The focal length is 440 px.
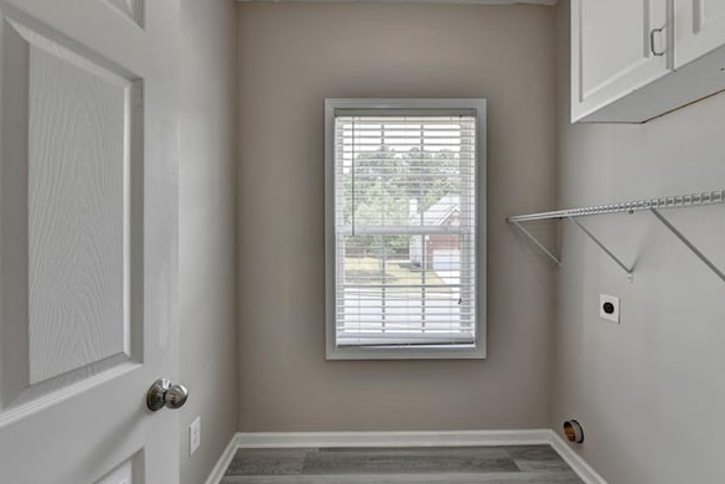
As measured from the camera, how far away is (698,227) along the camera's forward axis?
142cm

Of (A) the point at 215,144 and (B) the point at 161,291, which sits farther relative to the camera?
(A) the point at 215,144

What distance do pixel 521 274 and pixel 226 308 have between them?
1580 millimetres

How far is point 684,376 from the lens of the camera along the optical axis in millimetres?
1489

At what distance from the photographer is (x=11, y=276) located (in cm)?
61

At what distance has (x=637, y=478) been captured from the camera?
1735 millimetres

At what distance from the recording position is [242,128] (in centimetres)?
239

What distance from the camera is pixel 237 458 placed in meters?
2.28

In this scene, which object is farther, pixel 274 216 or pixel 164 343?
pixel 274 216

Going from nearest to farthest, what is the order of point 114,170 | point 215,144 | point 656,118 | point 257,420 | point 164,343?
point 114,170, point 164,343, point 656,118, point 215,144, point 257,420

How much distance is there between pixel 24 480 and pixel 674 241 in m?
1.82

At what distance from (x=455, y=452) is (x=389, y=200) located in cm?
138

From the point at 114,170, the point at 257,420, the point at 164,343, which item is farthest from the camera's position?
the point at 257,420

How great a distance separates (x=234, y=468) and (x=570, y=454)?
66.1 inches

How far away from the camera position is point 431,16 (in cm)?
239

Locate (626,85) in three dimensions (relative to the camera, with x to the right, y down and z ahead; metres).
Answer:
(0.80, -0.48, 1.34)

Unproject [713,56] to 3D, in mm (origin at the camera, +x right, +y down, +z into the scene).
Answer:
(854, -451, 1075)

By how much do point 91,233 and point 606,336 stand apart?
200 cm

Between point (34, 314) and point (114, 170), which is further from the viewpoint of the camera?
point (114, 170)

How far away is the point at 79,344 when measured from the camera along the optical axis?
730mm

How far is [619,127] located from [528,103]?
26.2 inches

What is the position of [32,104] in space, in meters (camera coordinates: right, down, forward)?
(-0.48, -0.20, 0.64)

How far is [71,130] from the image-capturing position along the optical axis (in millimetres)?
711
